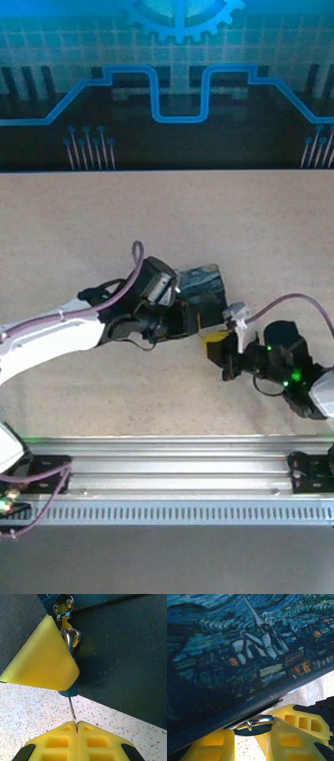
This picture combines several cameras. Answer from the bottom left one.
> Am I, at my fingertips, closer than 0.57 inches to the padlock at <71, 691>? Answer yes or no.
no
